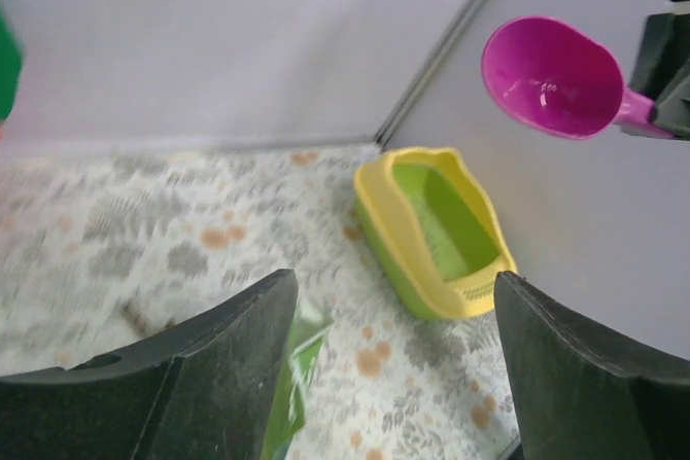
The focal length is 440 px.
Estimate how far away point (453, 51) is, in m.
1.015
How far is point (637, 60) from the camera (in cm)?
36.0
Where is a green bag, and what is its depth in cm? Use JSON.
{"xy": [313, 321], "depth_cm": 45.0}
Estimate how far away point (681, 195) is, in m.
0.769
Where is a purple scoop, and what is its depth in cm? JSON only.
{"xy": [552, 76], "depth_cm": 27.3}
